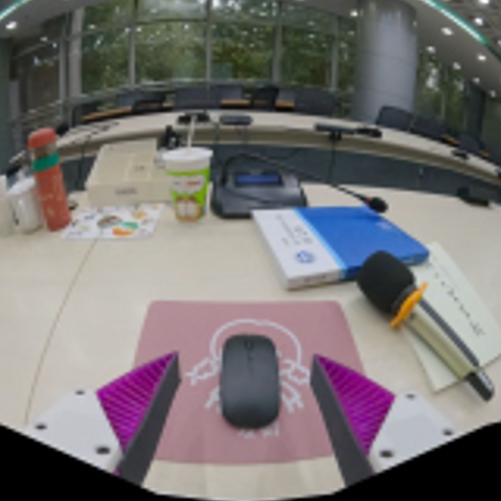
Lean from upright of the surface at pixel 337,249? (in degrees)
Around 90 degrees

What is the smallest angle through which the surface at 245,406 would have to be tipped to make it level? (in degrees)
Around 28 degrees

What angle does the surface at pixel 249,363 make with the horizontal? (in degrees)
Around 5 degrees

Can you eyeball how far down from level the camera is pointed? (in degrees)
Around 35 degrees

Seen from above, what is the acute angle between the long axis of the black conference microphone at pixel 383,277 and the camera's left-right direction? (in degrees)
Around 46 degrees

